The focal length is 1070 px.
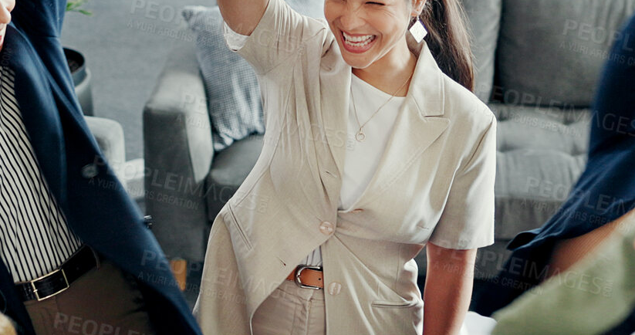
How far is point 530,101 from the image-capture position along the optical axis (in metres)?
3.84

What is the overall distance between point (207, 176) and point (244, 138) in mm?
219

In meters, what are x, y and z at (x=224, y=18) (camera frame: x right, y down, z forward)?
(-0.15, -0.23, 1.65)

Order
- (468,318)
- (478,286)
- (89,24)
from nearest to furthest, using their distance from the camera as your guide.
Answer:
(468,318), (478,286), (89,24)

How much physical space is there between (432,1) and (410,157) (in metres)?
0.33

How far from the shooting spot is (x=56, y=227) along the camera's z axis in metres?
1.69

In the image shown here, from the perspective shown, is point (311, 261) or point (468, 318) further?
point (468, 318)

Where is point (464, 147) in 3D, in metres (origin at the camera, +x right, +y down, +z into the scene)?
(0.23, -0.03, 1.71)

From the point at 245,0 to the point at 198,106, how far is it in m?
1.75

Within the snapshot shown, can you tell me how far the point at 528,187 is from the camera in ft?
10.9

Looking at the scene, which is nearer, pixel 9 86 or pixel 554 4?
pixel 9 86

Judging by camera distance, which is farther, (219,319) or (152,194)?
(152,194)

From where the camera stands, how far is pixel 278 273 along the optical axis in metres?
1.75

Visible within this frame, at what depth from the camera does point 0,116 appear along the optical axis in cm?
163

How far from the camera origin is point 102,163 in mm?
1682

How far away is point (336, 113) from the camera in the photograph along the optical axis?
1703mm

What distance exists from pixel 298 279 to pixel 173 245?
169 centimetres

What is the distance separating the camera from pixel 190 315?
1696 millimetres

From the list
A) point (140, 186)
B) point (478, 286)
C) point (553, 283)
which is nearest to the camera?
point (553, 283)

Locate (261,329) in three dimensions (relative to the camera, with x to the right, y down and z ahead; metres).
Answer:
(-0.10, 0.28, 1.82)

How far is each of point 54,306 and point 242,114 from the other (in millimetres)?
1825

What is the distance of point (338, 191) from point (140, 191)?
2166 mm

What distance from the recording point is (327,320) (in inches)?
69.9
